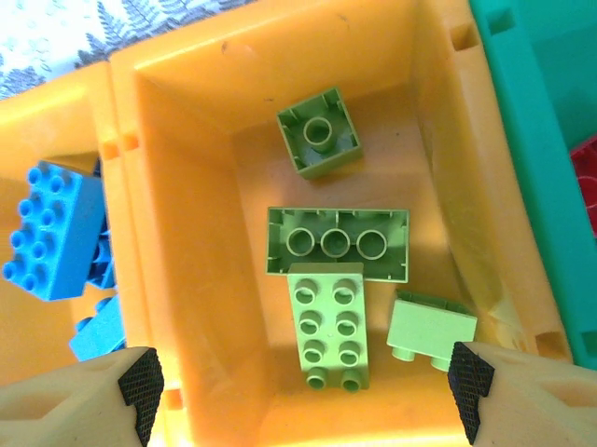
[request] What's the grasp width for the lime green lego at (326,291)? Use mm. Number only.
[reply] 29
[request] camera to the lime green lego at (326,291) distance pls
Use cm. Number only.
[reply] 15.2
